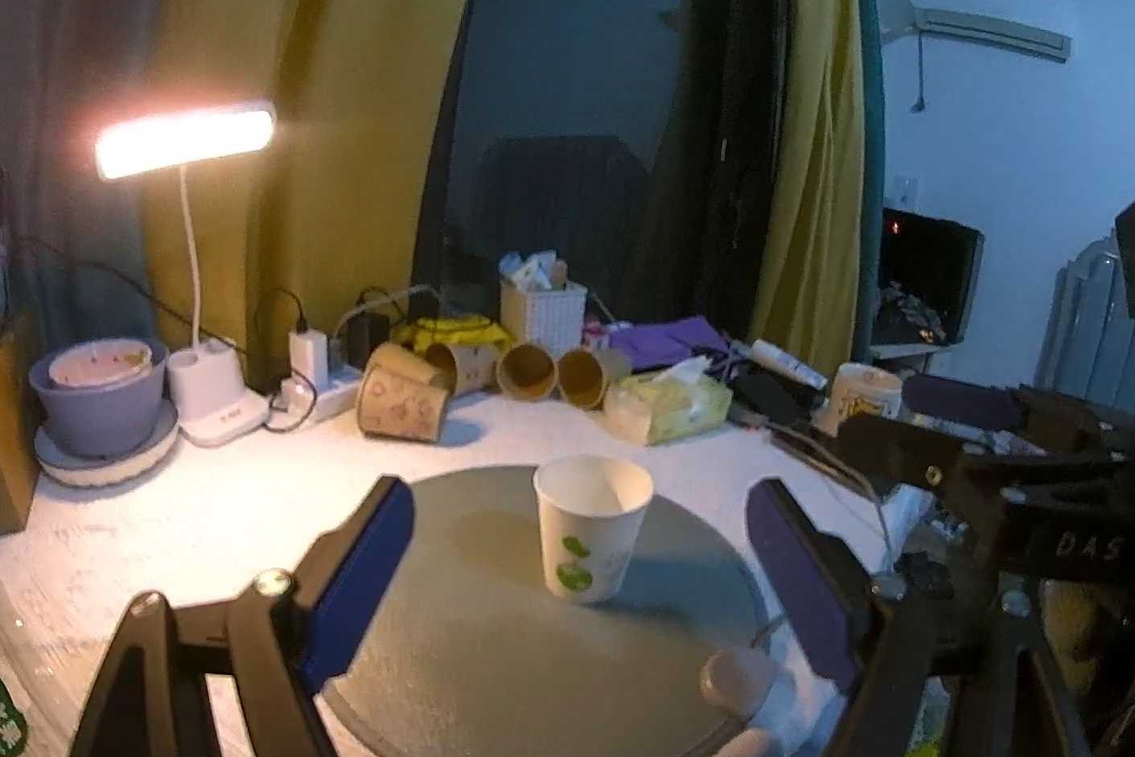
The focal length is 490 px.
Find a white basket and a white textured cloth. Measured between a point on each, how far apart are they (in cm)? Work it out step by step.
White basket: pixel (549, 316), depth ≈ 68.1 cm
White textured cloth: pixel (192, 530), depth ≈ 27.6 cm
Gap across the image ≈ 32.0 cm
Depth gap = 68.1 − 27.6 = 40.5 cm
Distance = √(gap across the image² + depth gap²) = √(32.0² + 40.5²) = 51.6 cm
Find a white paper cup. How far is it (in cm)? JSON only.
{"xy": [599, 490], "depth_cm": 32.6}
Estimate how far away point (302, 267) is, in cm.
49.9
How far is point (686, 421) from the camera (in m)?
0.532
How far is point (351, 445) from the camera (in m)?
0.451
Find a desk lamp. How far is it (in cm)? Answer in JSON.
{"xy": [215, 403], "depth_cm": 41.9}
